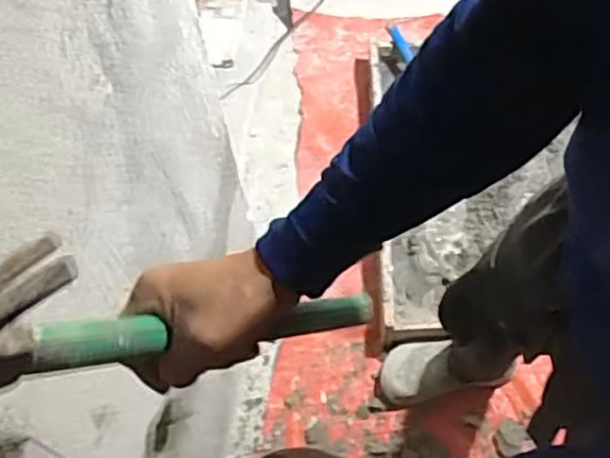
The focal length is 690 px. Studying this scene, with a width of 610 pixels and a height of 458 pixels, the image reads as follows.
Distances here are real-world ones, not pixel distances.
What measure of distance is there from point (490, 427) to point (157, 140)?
87.3cm

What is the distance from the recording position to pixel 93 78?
65.0cm

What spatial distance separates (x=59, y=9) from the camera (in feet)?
1.866

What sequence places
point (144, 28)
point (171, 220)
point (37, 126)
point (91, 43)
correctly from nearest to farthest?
point (37, 126), point (91, 43), point (144, 28), point (171, 220)

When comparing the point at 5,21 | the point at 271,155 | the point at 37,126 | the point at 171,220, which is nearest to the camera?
the point at 5,21

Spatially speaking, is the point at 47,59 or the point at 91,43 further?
the point at 91,43

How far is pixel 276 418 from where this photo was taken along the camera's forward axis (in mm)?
1380

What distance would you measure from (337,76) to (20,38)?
1.320 m

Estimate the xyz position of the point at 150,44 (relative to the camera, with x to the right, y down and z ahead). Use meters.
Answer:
(-0.166, -0.204, 0.772)

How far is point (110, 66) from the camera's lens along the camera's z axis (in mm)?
680

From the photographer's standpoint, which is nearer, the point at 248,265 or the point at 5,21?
the point at 248,265

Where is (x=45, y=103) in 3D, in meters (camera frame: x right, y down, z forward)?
(-0.198, -0.101, 0.569)

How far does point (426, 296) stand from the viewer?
1.398 metres

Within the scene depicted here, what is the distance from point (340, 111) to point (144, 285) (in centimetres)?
131.8

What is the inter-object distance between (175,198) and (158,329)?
0.481 meters

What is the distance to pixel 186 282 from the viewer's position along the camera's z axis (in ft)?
1.461

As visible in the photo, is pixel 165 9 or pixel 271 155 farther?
pixel 271 155

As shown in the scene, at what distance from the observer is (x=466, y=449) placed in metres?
1.316

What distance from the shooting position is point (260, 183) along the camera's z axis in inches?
64.38

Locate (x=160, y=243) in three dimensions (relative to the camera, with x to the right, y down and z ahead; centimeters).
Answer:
(-16.4, 1.2, 86.2)

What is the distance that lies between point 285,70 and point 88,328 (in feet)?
4.788

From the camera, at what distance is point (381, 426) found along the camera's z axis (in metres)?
1.356

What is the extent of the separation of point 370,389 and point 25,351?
42.41 inches
